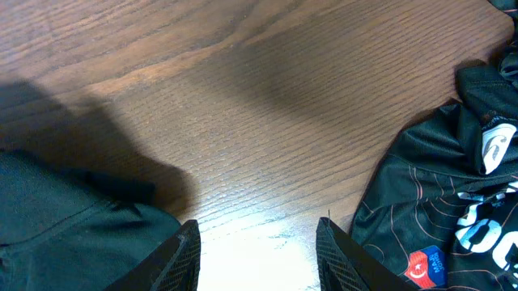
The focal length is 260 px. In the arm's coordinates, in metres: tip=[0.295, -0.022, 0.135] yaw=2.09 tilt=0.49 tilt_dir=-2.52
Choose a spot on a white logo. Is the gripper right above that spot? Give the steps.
White logo: pixel (497, 137)
Going straight down, the gripper lands at: (265, 192)
Offset right in the picture ≈ 0.172 m
Offset up in the picture ≈ 0.048 m
Picture right, in the arm's axes = (cos(yaw), sin(yaw)) = (cos(2.09), sin(2.09)) = (-0.496, 0.868)
Picture up, in the arm's axes = (-sin(yaw), cos(yaw)) = (-0.868, -0.496)
Move = offset right × picture right + offset up × picture up = 0.172 × (-0.496, 0.868) + 0.048 × (-0.868, -0.496) = (-0.127, 0.125) m
Target = tip + move = (0.295, -0.022) + (-0.127, 0.125) = (0.168, 0.103) m
Length of the move = √((-0.127)² + 0.125²) = 0.178 m
Lined up (within 0.02 m)? 0.178 ≥ 0.02, so no
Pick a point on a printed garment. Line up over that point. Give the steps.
Printed garment: pixel (435, 221)
Going straight down, the gripper lands at: (265, 192)
Offset right in the picture ≈ 0.150 m
Offset up in the picture ≈ -0.024 m
Picture right, in the arm's axes = (cos(yaw), sin(yaw)) = (cos(2.09), sin(2.09)) = (-0.496, 0.868)
Picture up, in the arm's axes = (-sin(yaw), cos(yaw)) = (-0.868, -0.496)
Move = offset right × picture right + offset up × picture up = 0.150 × (-0.496, 0.868) + (-0.024) × (-0.868, -0.496) = (-0.054, 0.142) m
Target = tip + move = (0.295, -0.022) + (-0.054, 0.142) = (0.241, 0.120) m
Length of the move = √((-0.054)² + 0.142²) = 0.152 m
Already lined up (within 0.02 m)? 0.152 ≥ 0.02, so no
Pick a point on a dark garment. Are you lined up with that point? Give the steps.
Dark garment: pixel (79, 234)
Going straight down, the gripper lands at: (265, 192)
Offset right in the picture ≈ -0.148 m
Offset up in the picture ≈ -0.032 m
Picture right, in the arm's axes = (cos(yaw), sin(yaw)) = (cos(2.09), sin(2.09)) = (-0.496, 0.868)
Picture up, in the arm's axes = (-sin(yaw), cos(yaw)) = (-0.868, -0.496)
Move = offset right × picture right + offset up × picture up = -0.148 × (-0.496, 0.868) + (-0.032) × (-0.868, -0.496) = (0.101, -0.113) m
Target = tip + move = (0.295, -0.022) + (0.101, -0.113) = (0.396, -0.135) m
Length of the move = √(0.101² + (-0.113)²) = 0.152 m
Lined up (within 0.02 m)? 0.152 ≥ 0.02, so no
